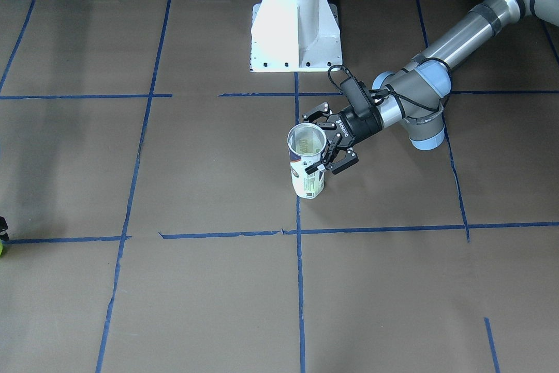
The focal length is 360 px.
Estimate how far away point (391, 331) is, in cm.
75.5
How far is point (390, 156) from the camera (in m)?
0.927
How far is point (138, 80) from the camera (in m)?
0.990
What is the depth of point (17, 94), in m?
0.950
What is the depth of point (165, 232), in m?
0.818
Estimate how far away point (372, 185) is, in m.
0.889
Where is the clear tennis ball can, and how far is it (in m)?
(307, 142), 0.762 m
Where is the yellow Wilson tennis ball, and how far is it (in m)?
(304, 144), 0.765 m
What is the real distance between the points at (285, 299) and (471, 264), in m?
0.428
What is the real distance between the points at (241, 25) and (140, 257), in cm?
73.0
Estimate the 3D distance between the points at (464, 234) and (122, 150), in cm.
86.8
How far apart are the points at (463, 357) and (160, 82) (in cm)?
101.2
